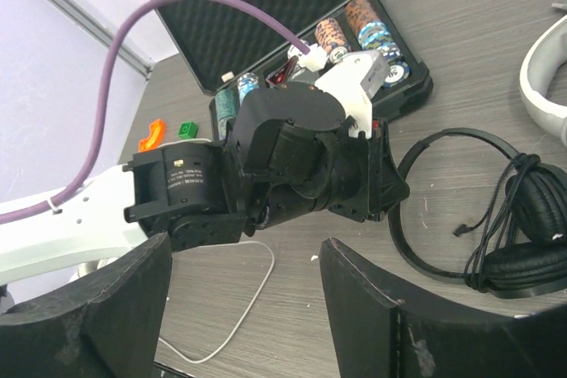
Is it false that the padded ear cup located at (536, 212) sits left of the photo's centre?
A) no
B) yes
B
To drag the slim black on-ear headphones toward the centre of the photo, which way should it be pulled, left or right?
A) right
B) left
B
